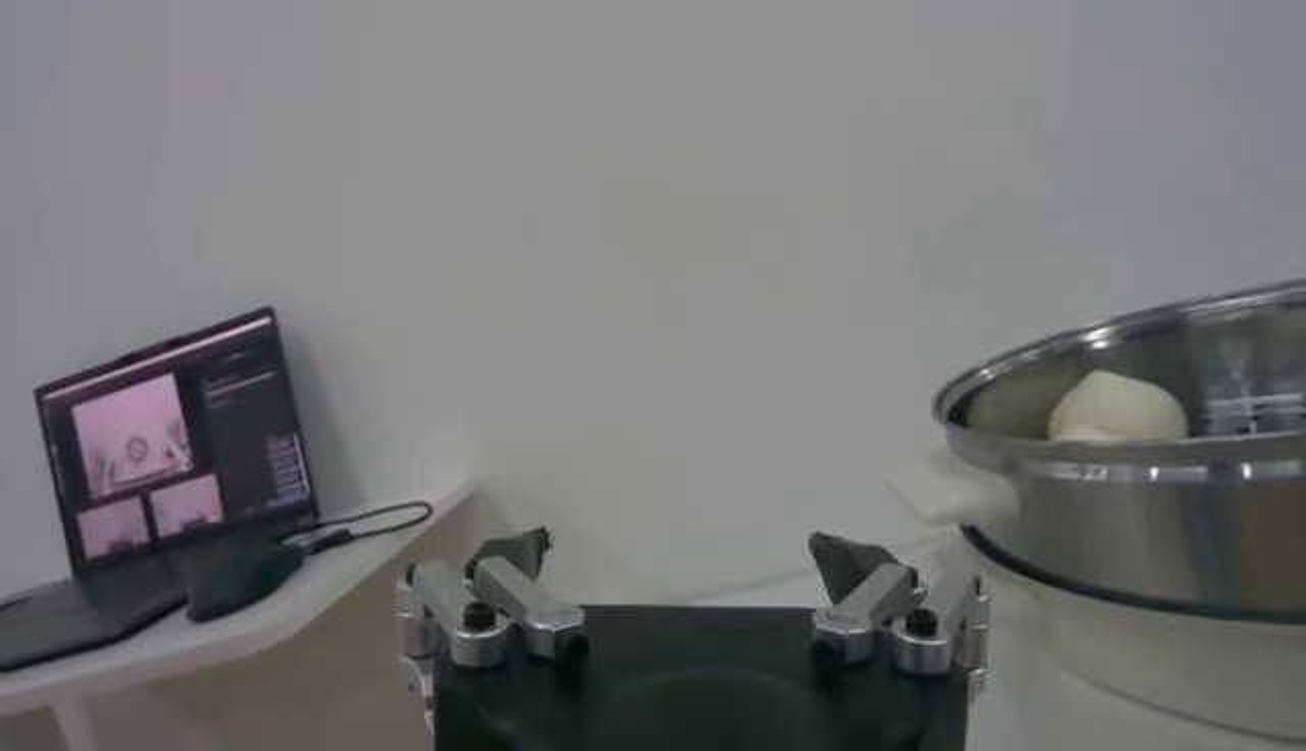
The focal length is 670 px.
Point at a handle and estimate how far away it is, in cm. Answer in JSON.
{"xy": [953, 494], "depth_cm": 33.3}
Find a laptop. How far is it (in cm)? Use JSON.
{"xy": [174, 443], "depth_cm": 82.3}
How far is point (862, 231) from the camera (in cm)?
69.5
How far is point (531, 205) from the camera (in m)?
0.75
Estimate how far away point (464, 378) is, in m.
0.79
